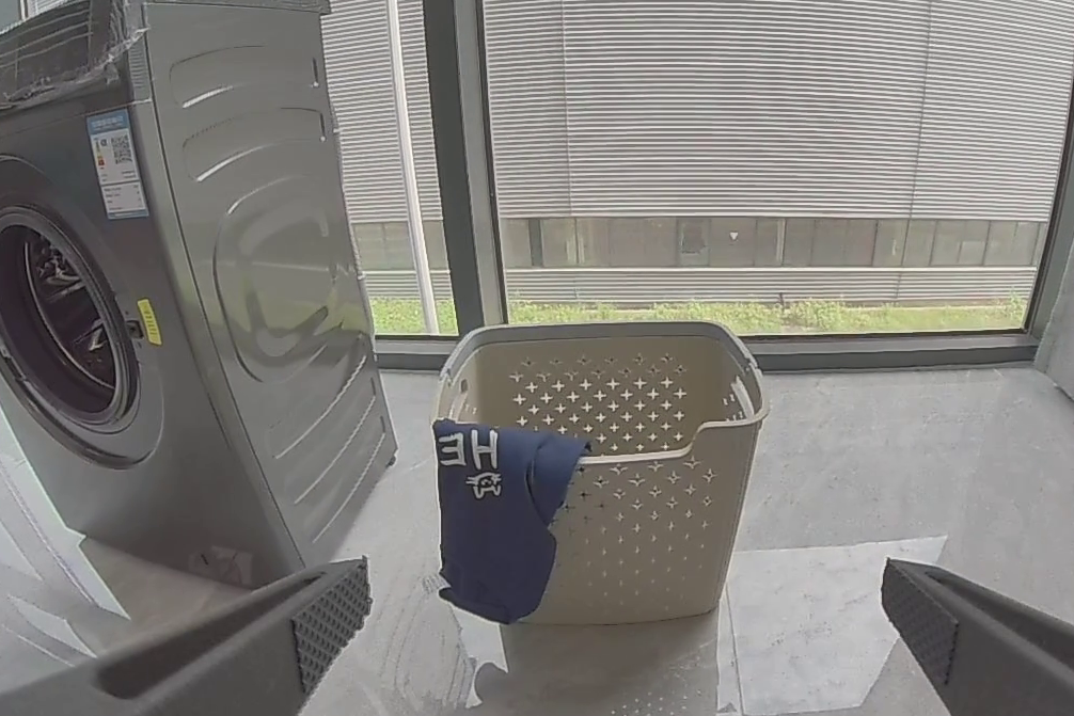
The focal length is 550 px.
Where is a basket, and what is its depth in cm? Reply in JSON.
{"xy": [669, 404], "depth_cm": 82.8}
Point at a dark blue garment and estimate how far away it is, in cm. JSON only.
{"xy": [506, 478], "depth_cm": 53.5}
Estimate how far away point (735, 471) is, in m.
0.592
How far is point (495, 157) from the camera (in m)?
1.219
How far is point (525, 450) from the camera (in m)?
0.543
